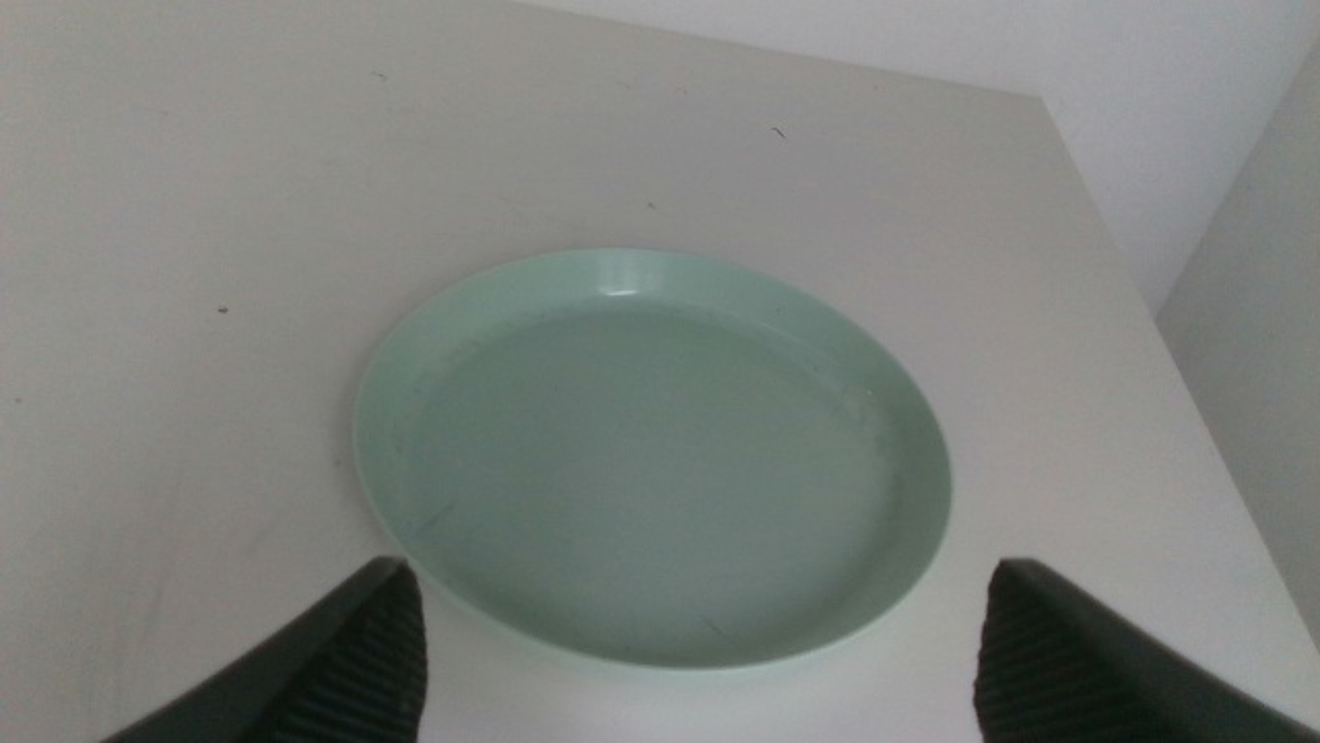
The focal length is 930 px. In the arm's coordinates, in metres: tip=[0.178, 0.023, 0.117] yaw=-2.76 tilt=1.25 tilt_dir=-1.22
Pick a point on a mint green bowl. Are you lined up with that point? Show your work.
Mint green bowl: at (650, 479)
Going straight down, the gripper lands: below the picture
Offset right in the picture ≈ 0.004 m
Offset up in the picture ≈ 0.143 m
Picture right, in the arm's axes = (cos(yaw), sin(yaw)) = (cos(-2.76), sin(-2.76)) = (-0.928, -0.372)
Picture up, in the arm's axes = (-sin(yaw), cos(yaw)) = (0.372, -0.928)
Move = offset right × picture right + offset up × picture up = 0.004 × (-0.928, -0.372) + 0.143 × (0.372, -0.928) = (0.049, -0.134) m
Goal = tip + move = (0.178, 0.023) + (0.049, -0.134) = (0.227, -0.111) m
Length of the move = √(0.049² + (-0.134)²) = 0.143 m
Lined up (within 0.02 m)? 0.143 ≥ 0.02, so no
